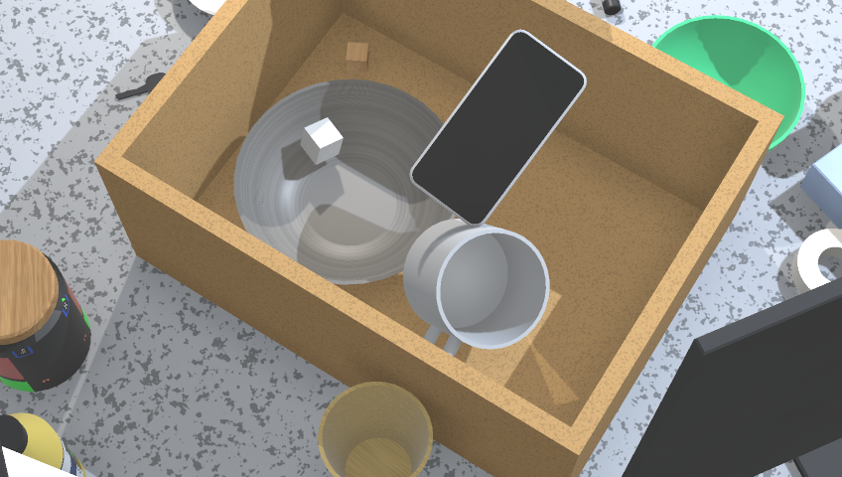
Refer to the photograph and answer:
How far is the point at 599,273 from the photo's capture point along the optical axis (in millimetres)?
1168

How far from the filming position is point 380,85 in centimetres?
118.0

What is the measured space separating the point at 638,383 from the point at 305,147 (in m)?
0.334

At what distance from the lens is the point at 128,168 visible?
1.018 m

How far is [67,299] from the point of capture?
1.061 metres

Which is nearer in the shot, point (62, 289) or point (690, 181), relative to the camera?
point (62, 289)

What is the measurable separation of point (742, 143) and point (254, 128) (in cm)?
38.8

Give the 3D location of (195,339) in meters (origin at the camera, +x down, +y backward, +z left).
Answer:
(0.081, -1.146, 0.182)

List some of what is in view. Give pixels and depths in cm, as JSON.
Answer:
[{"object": "block", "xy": [357, 57], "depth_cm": 122.9}]

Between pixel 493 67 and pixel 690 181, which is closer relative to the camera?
pixel 493 67

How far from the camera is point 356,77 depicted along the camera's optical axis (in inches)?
48.89

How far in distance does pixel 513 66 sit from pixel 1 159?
0.457 meters

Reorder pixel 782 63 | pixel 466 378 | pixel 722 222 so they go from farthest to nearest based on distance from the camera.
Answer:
pixel 782 63 > pixel 722 222 > pixel 466 378

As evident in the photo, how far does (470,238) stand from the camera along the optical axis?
3.416 ft

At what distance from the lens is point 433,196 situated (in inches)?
41.72

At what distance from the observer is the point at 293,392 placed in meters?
1.129

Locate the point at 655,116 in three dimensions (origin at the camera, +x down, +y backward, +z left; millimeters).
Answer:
(-95, -1112, -183)

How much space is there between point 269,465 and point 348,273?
164 mm
